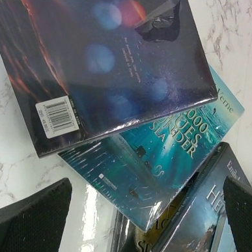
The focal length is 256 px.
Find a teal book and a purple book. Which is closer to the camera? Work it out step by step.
Teal book: at (157, 154), depth ~ 30.7 cm
Purple book: at (99, 62), depth ~ 26.2 cm
Comparison: 26.2 < 30.7
Answer: purple book
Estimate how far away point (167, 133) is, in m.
0.312
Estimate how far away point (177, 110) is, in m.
0.295
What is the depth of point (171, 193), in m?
0.314
